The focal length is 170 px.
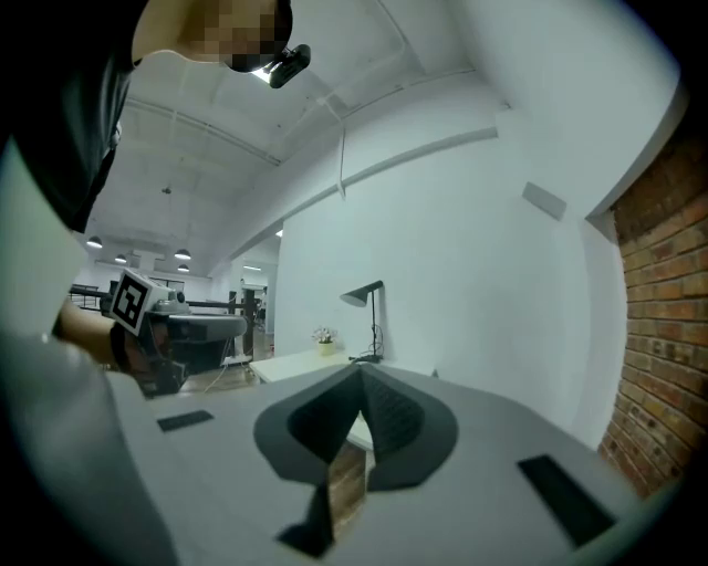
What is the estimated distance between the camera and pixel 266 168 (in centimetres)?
264.4

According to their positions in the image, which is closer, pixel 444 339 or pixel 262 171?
pixel 444 339

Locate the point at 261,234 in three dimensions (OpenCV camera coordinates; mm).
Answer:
(-1635, -779, 2514)

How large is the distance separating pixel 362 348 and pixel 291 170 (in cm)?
255.4

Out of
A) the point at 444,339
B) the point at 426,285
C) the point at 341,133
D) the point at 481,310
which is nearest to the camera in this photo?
the point at 481,310

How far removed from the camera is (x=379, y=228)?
3.628 ft

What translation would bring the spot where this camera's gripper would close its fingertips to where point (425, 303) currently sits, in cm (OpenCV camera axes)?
(36.9, 6.9, 75.5)

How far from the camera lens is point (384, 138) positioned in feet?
3.72

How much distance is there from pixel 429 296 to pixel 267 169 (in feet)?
12.01

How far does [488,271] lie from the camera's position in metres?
0.68

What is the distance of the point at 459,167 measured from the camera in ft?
2.65

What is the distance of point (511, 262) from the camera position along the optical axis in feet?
2.02

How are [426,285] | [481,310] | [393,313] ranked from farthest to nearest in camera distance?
[393,313] → [426,285] → [481,310]

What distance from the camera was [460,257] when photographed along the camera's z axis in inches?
30.57

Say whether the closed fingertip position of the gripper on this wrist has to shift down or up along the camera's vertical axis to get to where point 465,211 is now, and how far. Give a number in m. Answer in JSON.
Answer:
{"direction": "up", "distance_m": 0.433}

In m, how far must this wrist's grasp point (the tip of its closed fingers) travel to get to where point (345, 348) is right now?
1.12

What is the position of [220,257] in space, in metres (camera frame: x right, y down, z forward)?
(-4.291, -0.749, 4.271)

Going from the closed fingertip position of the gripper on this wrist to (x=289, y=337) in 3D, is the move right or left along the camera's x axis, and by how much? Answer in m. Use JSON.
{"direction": "left", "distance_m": 0.702}

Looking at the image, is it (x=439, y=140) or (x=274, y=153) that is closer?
(x=439, y=140)

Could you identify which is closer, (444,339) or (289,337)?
(444,339)

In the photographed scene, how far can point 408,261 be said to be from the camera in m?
0.95

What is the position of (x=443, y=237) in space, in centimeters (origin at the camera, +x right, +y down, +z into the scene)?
(46.7, -24.3, 84.5)

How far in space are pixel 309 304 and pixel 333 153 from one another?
1634 mm

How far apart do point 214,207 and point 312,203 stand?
14.223 ft

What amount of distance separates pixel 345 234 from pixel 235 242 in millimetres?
3564

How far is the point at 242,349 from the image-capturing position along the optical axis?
249.7 centimetres

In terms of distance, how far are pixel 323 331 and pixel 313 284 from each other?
0.54 meters
